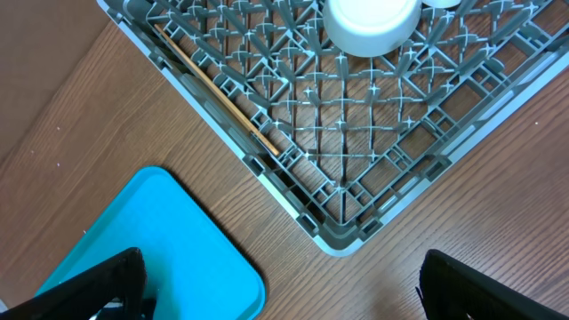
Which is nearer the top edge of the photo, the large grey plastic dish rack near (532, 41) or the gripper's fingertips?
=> The large grey plastic dish rack near (532, 41)
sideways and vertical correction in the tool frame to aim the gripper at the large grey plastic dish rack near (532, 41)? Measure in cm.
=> Right 29.8 cm and up 5.7 cm
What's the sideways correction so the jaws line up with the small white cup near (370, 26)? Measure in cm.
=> Right 9.5 cm
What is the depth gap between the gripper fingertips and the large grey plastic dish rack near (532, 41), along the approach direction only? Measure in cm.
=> 30.1 cm
